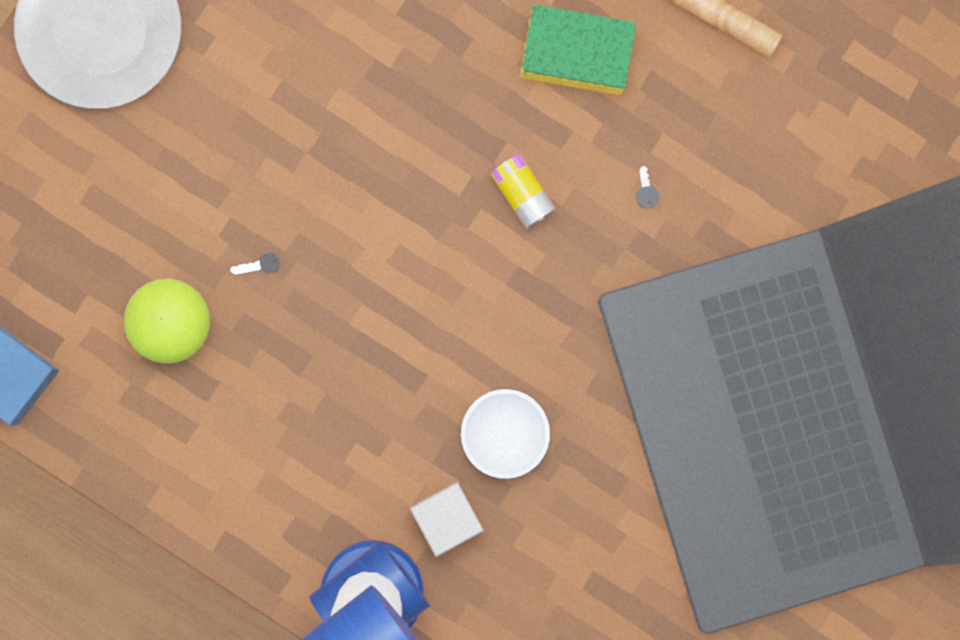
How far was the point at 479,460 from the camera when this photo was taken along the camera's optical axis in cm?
159.2

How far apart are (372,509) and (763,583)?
0.367 meters

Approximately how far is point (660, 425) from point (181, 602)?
1035 mm

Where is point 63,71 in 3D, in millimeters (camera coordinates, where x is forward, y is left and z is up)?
(1611, 387, 231)

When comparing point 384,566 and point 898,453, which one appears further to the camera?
point 898,453

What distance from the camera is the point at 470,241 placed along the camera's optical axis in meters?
1.623

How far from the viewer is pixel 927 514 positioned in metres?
1.584

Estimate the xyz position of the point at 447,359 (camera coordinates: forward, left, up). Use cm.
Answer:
(161.5, 3.0, -3.7)

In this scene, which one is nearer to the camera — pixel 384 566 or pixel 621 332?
pixel 384 566

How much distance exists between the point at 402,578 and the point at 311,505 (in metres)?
0.169

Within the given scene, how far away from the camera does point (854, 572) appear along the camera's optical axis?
160.2 centimetres

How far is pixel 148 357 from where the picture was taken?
5.120 feet

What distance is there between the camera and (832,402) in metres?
1.611

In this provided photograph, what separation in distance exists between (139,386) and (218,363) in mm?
75

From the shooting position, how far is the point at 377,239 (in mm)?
1620

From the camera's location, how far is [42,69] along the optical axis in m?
1.606
